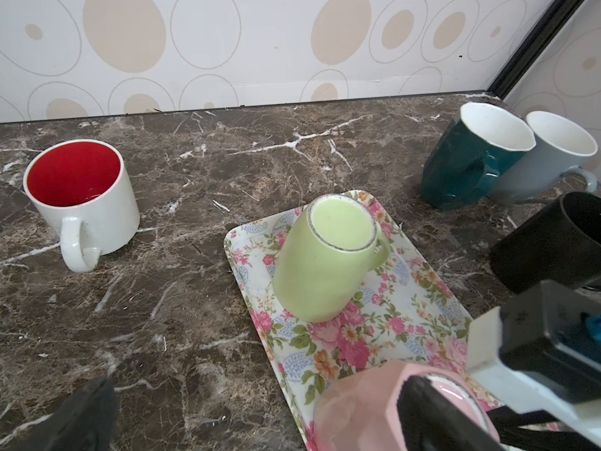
(1) How much distance separates the camera from the spot at (274,291)?
Solution: 30.3 centimetres
(2) How much distance separates the camera from the spot at (389,384)?
Solution: 18.0 centimetres
(3) How much distance separates the camera from the spot at (486,149)?
Solution: 35.2 centimetres
(4) How much distance separates the camera from the spot at (575,210)?
Solution: 36.5 centimetres
(5) How much distance separates the camera from the spot at (240,116)?
Solution: 46.9 centimetres
(6) How much distance separates the camera from the spot at (46,314)?
Solution: 23.8 centimetres
(7) i need the depth for the spot at (136,409)
Solution: 22.0 centimetres
(8) If I drew a straight line from the spot at (389,384) to the spot at (274,291), how long would it be?
Solution: 14.8 centimetres
